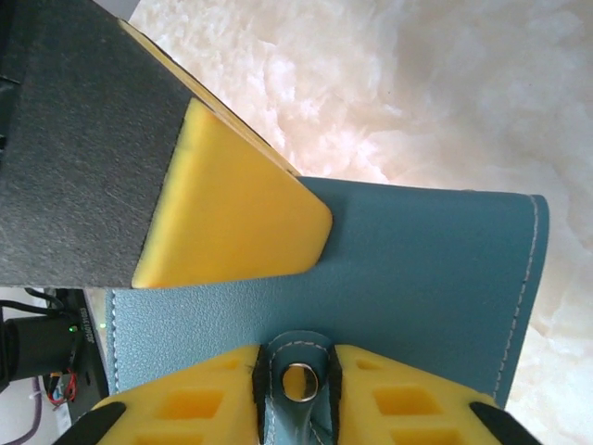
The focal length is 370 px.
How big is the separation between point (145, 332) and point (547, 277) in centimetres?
17.3

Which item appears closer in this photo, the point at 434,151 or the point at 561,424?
the point at 561,424

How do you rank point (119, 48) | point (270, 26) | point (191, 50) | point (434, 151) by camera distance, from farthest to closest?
point (191, 50) > point (270, 26) > point (434, 151) > point (119, 48)

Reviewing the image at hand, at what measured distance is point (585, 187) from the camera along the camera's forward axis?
0.536 ft

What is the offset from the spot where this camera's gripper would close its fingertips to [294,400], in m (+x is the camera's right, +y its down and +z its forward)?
(-0.001, 0.006, -0.008)

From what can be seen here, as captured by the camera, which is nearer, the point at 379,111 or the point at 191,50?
the point at 379,111

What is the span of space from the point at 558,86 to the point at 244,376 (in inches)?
7.69

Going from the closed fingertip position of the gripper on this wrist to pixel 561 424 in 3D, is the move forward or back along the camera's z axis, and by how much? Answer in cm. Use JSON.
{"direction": "forward", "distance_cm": 6.7}

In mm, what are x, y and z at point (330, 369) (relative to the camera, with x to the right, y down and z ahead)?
(7, 32, 80)

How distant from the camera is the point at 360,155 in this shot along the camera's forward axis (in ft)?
0.759

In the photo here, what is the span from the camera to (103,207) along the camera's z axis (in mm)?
65

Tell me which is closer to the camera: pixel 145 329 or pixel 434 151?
pixel 145 329

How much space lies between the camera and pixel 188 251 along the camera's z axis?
6.7 cm

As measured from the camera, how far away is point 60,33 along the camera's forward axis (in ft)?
0.202

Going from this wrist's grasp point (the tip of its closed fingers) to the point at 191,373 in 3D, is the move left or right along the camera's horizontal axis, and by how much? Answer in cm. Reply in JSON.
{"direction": "left", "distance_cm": 2.2}

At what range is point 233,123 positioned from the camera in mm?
76

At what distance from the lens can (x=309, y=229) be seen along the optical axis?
3.15 inches

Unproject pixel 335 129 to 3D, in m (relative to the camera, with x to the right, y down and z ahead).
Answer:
(0.026, -0.065, 0.244)

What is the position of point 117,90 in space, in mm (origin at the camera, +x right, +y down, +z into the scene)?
(-31, -23, 62)

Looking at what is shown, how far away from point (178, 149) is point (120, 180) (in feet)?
0.039

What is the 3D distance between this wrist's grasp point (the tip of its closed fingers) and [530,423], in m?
0.141

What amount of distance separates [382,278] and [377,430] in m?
0.035

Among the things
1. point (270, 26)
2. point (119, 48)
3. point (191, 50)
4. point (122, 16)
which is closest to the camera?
point (119, 48)

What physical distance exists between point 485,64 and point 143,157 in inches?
7.76

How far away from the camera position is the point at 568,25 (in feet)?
0.569

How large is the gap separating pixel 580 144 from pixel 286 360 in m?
0.170

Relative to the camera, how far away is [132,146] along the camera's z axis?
0.208ft
